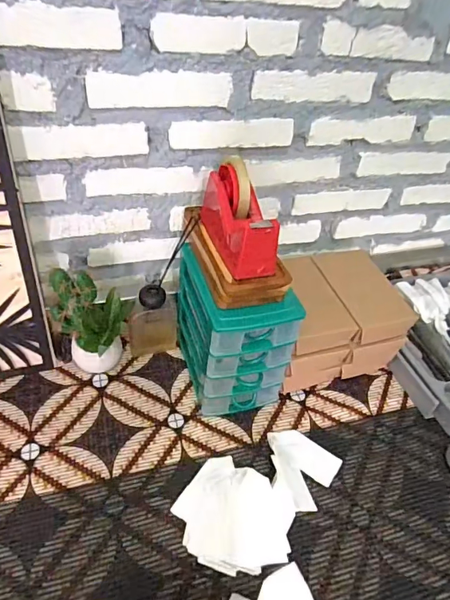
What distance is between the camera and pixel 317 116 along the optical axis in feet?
2.260

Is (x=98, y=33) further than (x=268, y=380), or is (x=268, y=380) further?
(x=268, y=380)

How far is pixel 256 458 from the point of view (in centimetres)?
67.5

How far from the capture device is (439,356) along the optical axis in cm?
83.6

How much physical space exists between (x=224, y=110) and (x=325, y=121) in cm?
16.8

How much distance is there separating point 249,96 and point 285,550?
611 mm

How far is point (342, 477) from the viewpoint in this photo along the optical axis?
66.7 cm

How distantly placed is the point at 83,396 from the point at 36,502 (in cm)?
17.5

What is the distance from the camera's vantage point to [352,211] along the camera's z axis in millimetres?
851

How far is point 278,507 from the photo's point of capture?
60.1cm

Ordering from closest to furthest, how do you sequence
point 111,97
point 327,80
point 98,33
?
point 98,33
point 111,97
point 327,80

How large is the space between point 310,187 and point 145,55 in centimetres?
34.7

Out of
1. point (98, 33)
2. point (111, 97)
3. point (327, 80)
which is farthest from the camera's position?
point (327, 80)

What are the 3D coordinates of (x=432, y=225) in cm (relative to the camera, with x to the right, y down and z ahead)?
(43.2, -15.5, 93.8)

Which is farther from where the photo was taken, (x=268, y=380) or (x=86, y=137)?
(x=268, y=380)

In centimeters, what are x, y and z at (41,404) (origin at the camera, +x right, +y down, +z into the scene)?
(-29.0, 16.6, 71.3)

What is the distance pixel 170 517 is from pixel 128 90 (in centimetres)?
55.9

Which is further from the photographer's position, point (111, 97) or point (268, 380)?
point (268, 380)

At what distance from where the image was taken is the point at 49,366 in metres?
0.760

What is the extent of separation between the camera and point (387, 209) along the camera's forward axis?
0.876 m

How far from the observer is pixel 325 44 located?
0.621 m

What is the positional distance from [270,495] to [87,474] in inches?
10.18

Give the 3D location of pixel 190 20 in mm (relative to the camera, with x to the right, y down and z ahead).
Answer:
(-42, -341, 548)
